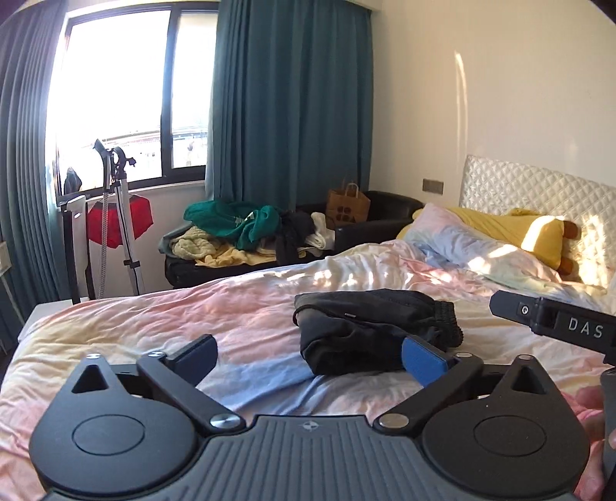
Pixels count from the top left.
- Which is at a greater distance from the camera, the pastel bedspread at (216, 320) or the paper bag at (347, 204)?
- The paper bag.
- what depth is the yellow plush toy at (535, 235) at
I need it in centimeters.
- About 91.4 centimeters.
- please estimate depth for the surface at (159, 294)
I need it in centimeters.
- About 74.9 centimeters.
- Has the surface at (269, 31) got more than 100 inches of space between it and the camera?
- No.
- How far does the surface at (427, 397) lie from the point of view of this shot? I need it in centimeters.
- About 7.1 centimeters.
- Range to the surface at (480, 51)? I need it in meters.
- About 1.067 meters.
